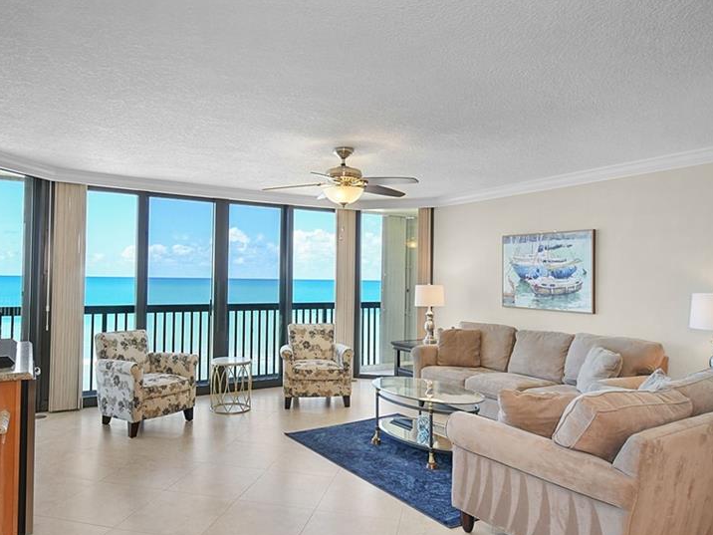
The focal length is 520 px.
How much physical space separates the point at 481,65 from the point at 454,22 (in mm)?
496

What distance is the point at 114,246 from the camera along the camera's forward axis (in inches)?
225

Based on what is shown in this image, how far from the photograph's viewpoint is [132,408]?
442 centimetres

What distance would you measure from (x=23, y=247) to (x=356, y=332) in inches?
164

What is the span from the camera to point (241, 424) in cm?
494

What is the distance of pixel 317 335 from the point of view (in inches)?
241

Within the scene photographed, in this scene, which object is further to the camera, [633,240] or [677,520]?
[633,240]

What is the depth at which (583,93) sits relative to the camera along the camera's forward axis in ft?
9.99

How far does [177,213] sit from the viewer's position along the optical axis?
604cm

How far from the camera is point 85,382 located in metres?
5.86

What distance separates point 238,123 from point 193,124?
0.32 m

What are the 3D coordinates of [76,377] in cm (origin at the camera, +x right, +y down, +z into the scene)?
(-291, 114, 525)

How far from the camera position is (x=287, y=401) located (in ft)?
18.3

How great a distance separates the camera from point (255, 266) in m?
6.62

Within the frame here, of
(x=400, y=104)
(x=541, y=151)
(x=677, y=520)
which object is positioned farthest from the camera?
(x=541, y=151)

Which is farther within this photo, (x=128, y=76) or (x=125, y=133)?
(x=125, y=133)

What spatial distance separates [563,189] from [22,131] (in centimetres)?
498

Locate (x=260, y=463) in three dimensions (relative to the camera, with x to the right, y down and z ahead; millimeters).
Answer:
(-738, 1494, 3949)

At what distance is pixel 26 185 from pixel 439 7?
15.6 ft

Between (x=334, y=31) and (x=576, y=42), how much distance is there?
1078mm

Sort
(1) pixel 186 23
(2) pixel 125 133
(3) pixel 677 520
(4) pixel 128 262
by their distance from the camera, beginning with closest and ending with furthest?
(1) pixel 186 23
(3) pixel 677 520
(2) pixel 125 133
(4) pixel 128 262

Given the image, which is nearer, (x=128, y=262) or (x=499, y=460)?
(x=499, y=460)

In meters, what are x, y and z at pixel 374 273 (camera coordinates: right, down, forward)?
(0.25, 0.09, 7.67)
